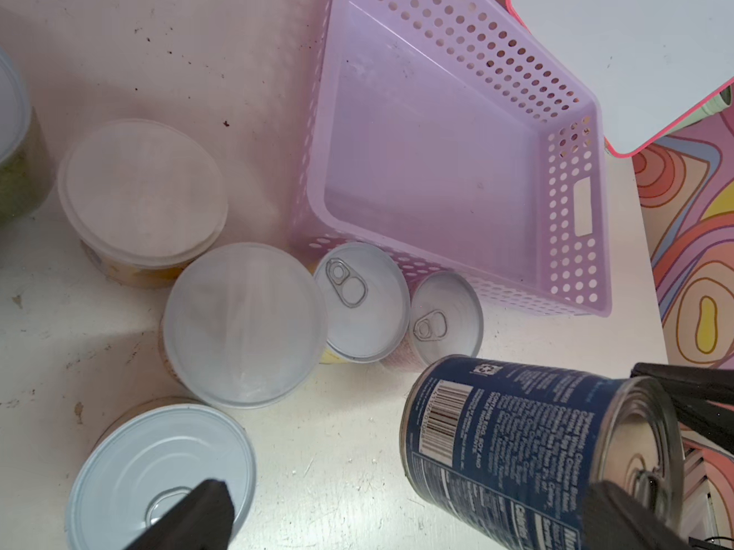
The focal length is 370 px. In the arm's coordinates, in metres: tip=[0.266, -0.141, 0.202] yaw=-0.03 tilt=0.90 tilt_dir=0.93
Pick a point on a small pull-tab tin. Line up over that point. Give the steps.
Small pull-tab tin: at (346, 281)
Spot straight below the gripper: (237, 431)
Offset right in the picture ≈ 0.045 m
Offset up in the picture ≈ 0.088 m
Picture right, in the arm's axes = (cos(yaw), sin(yaw)) = (cos(-0.03), sin(-0.03)) = (1.000, -0.030)
Picture up, in the arm's axes = (-sin(yaw), cos(yaw)) = (0.030, 1.000)
Move = offset right * picture right + offset up * picture up = 0.045 * (1.000, -0.030) + 0.088 * (0.030, 1.000) = (0.048, 0.087) m
Goal = tip + move = (0.266, -0.141) + (0.048, 0.087) = (0.314, -0.054) m
Distance to move = sqrt(0.048^2 + 0.087^2) = 0.099 m
Lined up already (within 0.02 m)? 0.099 >= 0.02, so no
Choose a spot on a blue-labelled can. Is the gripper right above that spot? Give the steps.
Blue-labelled can: at (513, 434)
Spot straight below the gripper: (237, 431)
Offset right in the picture ≈ 0.071 m
Offset up in the picture ≈ 0.008 m
Picture right, in the arm's axes = (cos(yaw), sin(yaw)) = (cos(-0.03), sin(-0.03)) = (1.000, -0.030)
Picture up, in the arm's axes = (-sin(yaw), cos(yaw)) = (0.030, 1.000)
Move = offset right * picture right + offset up * picture up = 0.071 * (1.000, -0.030) + 0.008 * (0.030, 1.000) = (0.071, 0.006) m
Goal = tip + move = (0.266, -0.141) + (0.071, 0.006) = (0.337, -0.135) m
Distance to move = sqrt(0.071^2 + 0.006^2) = 0.071 m
Lined up (within 0.02 m)? 0.071 >= 0.02, so no
